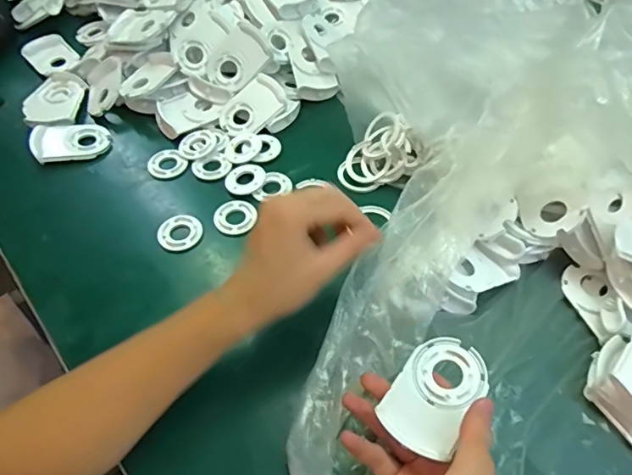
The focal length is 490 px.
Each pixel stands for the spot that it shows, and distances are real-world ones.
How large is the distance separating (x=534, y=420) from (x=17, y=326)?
1080 millimetres

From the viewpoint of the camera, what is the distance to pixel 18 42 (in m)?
0.68

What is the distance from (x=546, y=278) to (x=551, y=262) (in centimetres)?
1.9

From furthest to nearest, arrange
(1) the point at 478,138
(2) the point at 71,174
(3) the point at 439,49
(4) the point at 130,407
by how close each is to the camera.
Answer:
(2) the point at 71,174 > (3) the point at 439,49 > (1) the point at 478,138 > (4) the point at 130,407

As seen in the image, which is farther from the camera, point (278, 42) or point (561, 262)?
point (278, 42)

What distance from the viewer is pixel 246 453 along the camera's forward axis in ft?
1.24

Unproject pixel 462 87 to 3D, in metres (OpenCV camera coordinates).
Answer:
(0.157, -0.161, 0.526)

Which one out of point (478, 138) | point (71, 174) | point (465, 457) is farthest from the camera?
point (71, 174)

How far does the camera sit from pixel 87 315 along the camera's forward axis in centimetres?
44.7

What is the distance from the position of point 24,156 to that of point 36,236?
0.12 meters

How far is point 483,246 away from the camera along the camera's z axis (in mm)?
464

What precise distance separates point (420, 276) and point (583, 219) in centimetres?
15.7

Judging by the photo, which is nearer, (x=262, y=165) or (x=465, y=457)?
(x=465, y=457)

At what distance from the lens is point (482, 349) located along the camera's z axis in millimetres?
412

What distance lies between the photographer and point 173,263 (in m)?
0.48

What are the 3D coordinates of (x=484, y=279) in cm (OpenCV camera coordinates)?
(15.2, 3.8, 44.2)

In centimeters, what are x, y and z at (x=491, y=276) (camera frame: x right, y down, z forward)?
(16.1, 3.6, 44.7)

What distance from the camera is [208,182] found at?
1.792 feet

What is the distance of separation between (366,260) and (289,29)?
38.1 cm

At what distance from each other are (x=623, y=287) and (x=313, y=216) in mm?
277

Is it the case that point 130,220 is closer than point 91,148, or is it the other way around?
point 130,220

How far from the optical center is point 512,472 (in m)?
0.36

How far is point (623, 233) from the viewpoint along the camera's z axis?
420 millimetres
